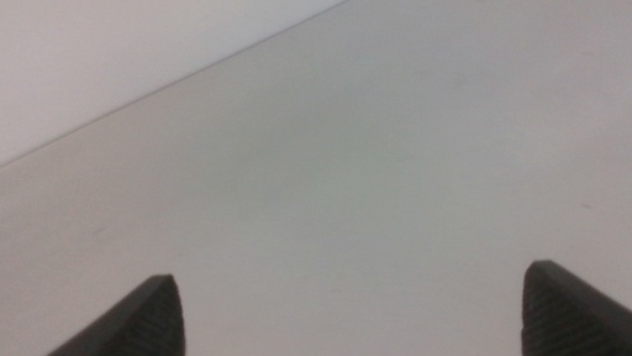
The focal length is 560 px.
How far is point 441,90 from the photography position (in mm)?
562

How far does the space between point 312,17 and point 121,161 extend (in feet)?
0.85

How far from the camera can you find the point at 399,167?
513mm

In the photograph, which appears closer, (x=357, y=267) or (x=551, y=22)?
(x=357, y=267)

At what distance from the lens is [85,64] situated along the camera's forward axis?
50.2 centimetres

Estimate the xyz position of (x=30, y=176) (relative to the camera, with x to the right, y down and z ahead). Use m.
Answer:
(-0.267, -0.002, 0.539)

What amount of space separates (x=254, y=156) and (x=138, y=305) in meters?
0.44

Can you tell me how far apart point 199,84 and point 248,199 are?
0.15m

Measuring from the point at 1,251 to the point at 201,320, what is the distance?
197mm

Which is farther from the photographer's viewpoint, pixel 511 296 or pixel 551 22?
pixel 551 22

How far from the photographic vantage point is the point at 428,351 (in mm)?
411

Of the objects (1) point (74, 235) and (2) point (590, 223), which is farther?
(1) point (74, 235)

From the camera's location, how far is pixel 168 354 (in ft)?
0.37

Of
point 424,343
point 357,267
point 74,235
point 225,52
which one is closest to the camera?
point 424,343

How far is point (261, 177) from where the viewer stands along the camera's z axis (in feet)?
1.71

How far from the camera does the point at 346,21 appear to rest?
629 mm

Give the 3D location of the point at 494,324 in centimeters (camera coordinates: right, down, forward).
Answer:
(13.4, 11.0, 41.8)

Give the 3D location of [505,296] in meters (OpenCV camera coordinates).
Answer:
(0.147, 0.091, 0.430)

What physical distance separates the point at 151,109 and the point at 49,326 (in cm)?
22.5

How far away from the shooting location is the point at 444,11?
63.0 centimetres

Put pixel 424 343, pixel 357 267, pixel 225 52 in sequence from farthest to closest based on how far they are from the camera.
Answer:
pixel 225 52 → pixel 357 267 → pixel 424 343

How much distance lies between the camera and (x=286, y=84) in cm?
58.2

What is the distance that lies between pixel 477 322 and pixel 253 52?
0.36m
